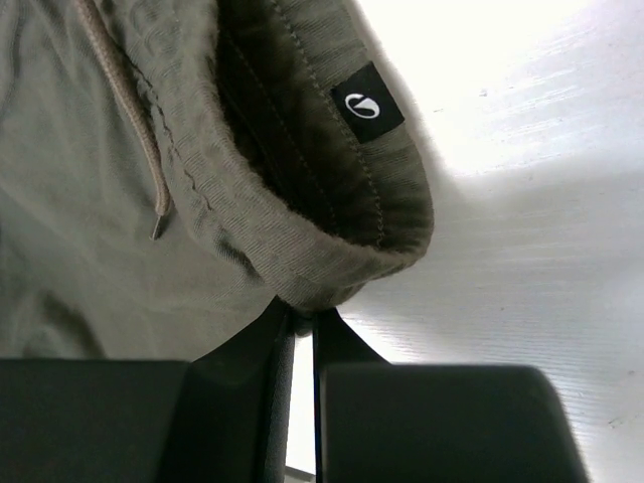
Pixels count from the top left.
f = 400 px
Question: What's the camera depth reading for the spot at pixel <277, 438>?
Answer: approx. 0.081 meters

Question: What's the camera's distance to the small black label near <367, 101>?
Answer: approx. 0.114 meters

Question: What's the depth to the shorts near <102, 253>?
Answer: approx. 0.227 meters

Question: Estimate how far from the lens the drawstring near <132, 101> is.
Answer: approx. 0.149 meters

Question: Tell me how much more distant the spot at pixel <408, 24> is than the spot at pixel <443, 410>.
Answer: approx. 0.067 meters

Question: What depth would a depth sensor at the camera report for the spot at pixel <123, 56>?
Answer: approx. 0.144 meters

Question: What depth would a depth sensor at the camera report for the spot at pixel <352, 190>?
Answer: approx. 0.129 meters

Question: Along the viewing direction, how far away is the spot at pixel <130, 286>?
Answer: approx. 0.231 meters

